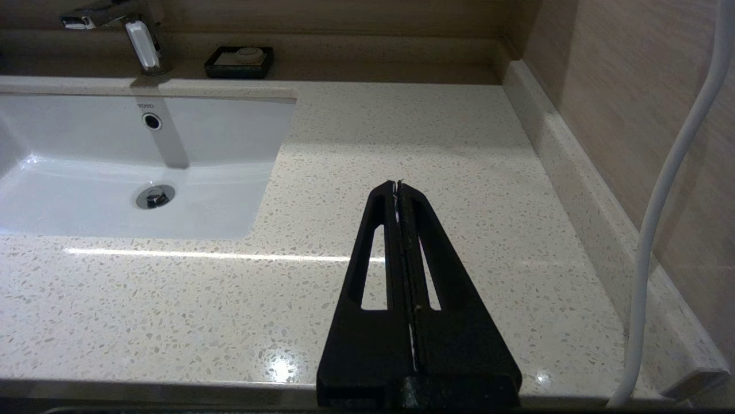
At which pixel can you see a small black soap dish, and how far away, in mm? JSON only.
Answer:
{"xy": [238, 60], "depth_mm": 567}

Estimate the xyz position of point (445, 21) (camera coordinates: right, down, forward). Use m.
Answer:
(0.121, -0.292, 0.567)

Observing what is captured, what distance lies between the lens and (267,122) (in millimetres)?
561

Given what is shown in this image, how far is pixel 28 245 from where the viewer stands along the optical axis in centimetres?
31.9

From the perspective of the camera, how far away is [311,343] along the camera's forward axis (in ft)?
0.835

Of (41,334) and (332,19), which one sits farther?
(332,19)

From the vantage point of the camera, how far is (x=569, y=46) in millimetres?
379

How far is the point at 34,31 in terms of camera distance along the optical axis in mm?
600

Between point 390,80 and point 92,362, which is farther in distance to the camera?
point 390,80

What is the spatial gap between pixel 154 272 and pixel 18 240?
0.469ft

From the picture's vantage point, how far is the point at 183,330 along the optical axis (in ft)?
0.861

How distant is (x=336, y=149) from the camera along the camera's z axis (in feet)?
1.384

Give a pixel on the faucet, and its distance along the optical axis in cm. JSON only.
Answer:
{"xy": [138, 40], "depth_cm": 52.9}

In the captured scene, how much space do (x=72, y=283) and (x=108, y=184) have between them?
37.5 centimetres

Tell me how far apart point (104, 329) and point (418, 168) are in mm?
305

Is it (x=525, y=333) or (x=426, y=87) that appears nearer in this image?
(x=525, y=333)

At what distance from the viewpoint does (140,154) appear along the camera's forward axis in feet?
2.005

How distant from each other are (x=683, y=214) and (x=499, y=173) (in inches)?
6.67

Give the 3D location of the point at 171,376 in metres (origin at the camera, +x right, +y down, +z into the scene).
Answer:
(-0.128, 0.109, 0.241)
